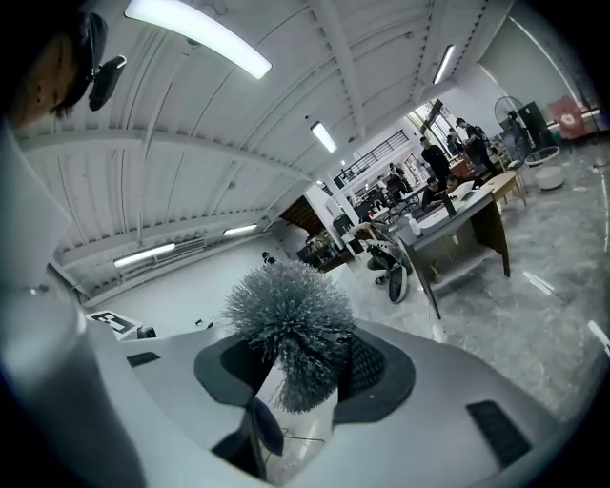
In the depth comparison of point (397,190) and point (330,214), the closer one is point (397,190).
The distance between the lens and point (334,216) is 18 ft.
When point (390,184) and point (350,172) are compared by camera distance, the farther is point (350,172).
